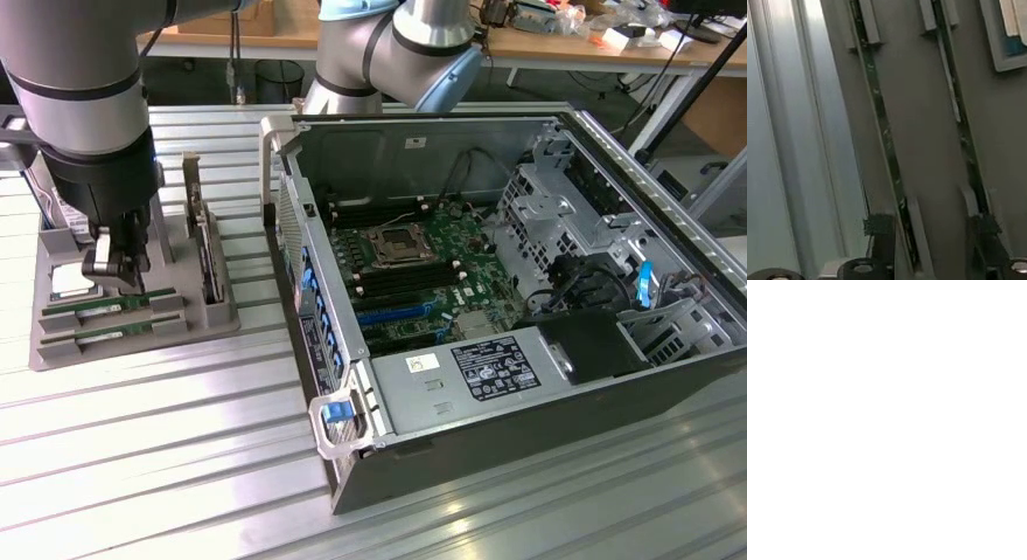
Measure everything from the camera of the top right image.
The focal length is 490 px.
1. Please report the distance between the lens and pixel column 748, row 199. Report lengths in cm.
25.4 centimetres.
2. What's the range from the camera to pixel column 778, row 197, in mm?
254 millimetres.
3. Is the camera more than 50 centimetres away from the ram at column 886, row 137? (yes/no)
No.
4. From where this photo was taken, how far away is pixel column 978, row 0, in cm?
22.2 centimetres.
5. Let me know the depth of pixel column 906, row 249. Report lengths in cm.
22.7 centimetres.
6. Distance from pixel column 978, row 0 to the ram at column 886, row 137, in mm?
77 millimetres.
